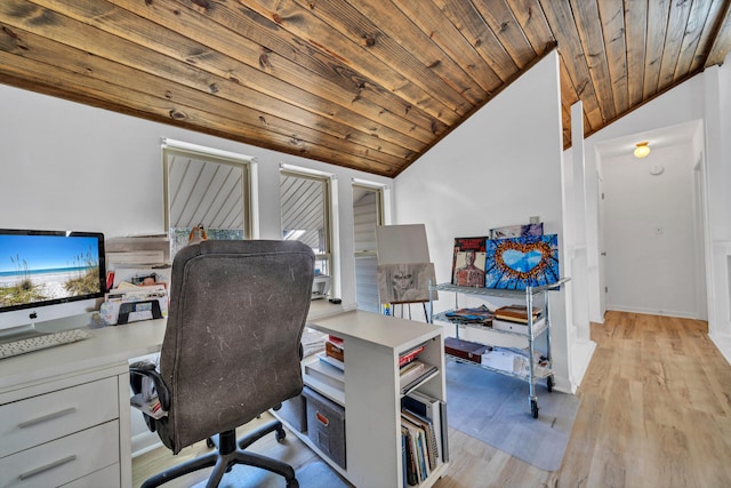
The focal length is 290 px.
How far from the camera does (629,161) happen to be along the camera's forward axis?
430 cm

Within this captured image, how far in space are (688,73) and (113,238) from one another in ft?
17.3

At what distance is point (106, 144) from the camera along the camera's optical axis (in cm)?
164

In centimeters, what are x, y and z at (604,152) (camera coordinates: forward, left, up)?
(416, -344, 131)

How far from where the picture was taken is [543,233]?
7.41 feet

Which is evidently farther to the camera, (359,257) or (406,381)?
(359,257)

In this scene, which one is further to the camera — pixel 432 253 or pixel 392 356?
pixel 432 253

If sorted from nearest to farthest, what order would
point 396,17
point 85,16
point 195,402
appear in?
point 195,402 → point 85,16 → point 396,17

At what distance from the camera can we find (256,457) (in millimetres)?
1354

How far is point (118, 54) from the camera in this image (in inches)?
55.2

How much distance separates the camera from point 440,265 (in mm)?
3086

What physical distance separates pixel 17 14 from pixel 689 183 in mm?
6319

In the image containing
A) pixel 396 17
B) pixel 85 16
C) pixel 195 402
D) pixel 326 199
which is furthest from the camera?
pixel 326 199

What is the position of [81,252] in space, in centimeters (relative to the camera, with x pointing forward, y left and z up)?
(139, 136, -4)

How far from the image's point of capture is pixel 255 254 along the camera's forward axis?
1015 millimetres

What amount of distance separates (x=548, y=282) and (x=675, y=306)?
3587 mm

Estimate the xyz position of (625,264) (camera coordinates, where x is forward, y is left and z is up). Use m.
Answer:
(4.38, -3.93, -0.31)

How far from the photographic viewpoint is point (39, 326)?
142 cm

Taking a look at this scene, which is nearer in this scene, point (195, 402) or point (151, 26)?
point (195, 402)

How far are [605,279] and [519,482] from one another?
439 centimetres

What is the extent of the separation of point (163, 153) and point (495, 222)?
2.61m

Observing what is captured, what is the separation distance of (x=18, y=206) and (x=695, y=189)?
6449mm

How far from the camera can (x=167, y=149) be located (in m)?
1.95
